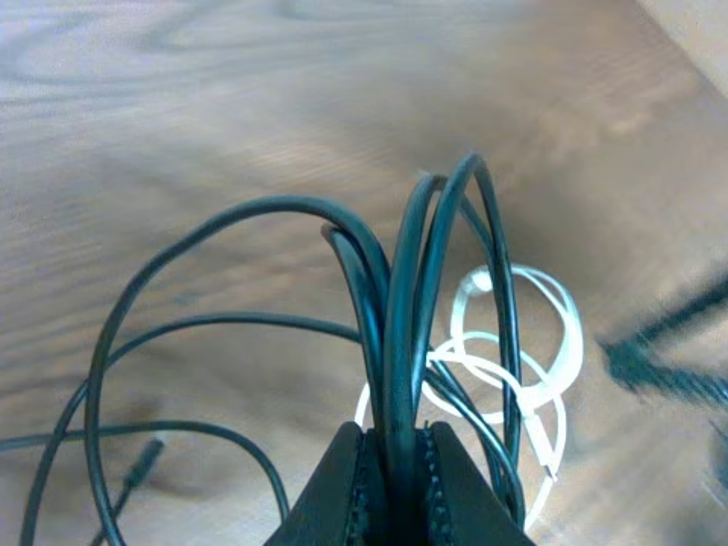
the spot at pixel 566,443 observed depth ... 36.8 centimeters
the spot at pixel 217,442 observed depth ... 30.5 centimeters
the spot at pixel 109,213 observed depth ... 34.8 centimeters
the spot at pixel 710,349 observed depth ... 45.2 centimeters
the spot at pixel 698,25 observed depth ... 66.0 centimeters
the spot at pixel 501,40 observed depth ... 56.6 centimeters
